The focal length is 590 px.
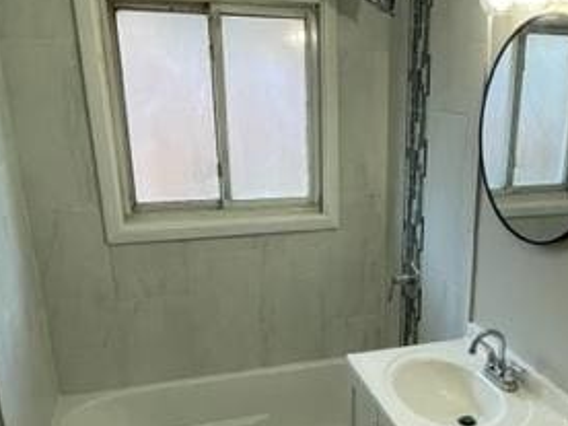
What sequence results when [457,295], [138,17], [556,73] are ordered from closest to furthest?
[556,73], [457,295], [138,17]

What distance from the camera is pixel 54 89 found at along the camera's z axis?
7.75ft

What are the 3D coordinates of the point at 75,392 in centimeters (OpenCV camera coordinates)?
(-87, 78, 262)

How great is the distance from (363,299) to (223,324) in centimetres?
65

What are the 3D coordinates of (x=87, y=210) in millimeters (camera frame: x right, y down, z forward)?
(-736, 9, 2466)

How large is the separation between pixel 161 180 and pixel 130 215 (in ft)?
0.63

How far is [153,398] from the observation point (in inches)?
104

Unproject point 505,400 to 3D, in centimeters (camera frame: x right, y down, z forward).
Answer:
(62, 53, 154)

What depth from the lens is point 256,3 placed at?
2.50 meters

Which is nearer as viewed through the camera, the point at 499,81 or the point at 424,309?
the point at 499,81

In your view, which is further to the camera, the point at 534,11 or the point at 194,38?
the point at 194,38

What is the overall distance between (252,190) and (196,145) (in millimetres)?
296

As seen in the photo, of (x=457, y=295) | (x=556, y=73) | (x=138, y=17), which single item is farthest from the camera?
(x=138, y=17)

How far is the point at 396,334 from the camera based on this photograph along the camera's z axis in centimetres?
270

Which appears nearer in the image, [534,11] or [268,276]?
[534,11]

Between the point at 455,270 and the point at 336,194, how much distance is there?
738 millimetres

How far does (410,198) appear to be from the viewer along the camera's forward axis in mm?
2396

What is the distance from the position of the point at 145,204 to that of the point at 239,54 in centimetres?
74

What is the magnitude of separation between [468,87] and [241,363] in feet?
5.22

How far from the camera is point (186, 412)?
2.67 meters

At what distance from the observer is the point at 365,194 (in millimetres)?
2644

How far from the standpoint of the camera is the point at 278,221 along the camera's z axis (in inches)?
102

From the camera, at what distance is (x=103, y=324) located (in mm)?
2575
